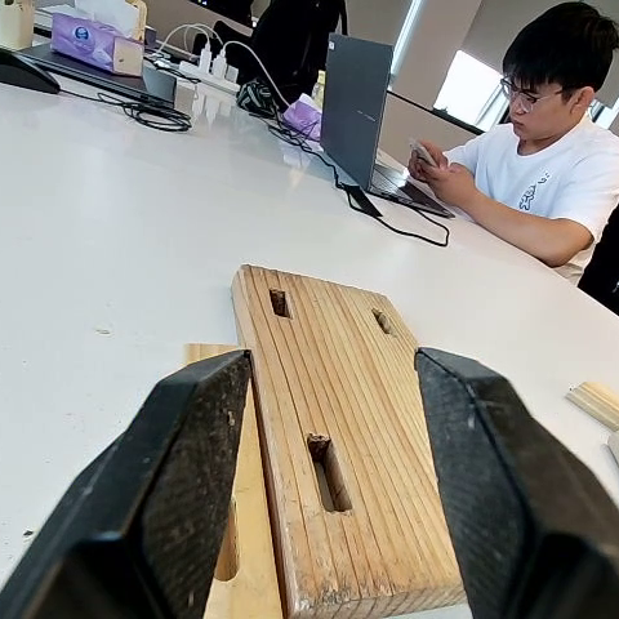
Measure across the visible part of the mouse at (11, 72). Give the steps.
Actual size: about 4.3 cm
Edge pixels: (8, 84), (16, 53)
Apparent size = sqrt((16 - 8)^2 + (84 - 53)^2) = 32 px
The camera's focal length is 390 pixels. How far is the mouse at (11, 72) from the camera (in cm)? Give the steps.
Distance from the camera = focal length * actual size / apparent size = 390 * 4.3 / 32 = 52.4 cm
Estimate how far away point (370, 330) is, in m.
0.286
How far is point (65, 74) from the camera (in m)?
0.622
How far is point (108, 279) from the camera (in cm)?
25.9
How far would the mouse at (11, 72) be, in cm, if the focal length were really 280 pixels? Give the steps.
Distance from the camera = focal length * actual size / apparent size = 280 * 4.3 / 32 = 37.6 cm
